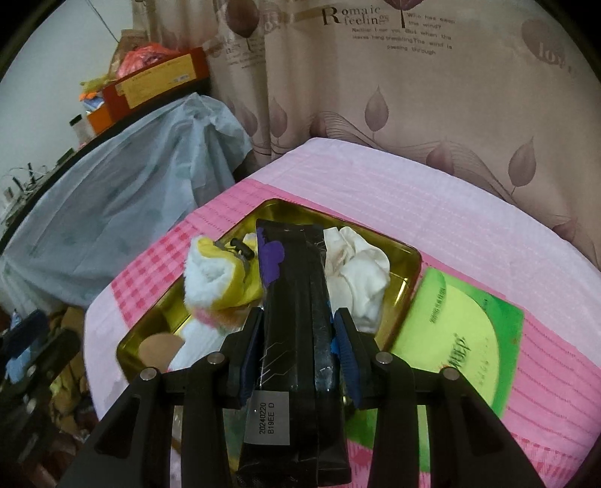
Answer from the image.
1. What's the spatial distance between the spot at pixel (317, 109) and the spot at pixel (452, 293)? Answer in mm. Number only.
487
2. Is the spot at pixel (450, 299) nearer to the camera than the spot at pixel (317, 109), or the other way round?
spot at pixel (450, 299)
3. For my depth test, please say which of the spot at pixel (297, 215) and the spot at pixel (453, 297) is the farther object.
spot at pixel (297, 215)
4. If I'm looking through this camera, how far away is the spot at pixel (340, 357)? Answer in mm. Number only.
92
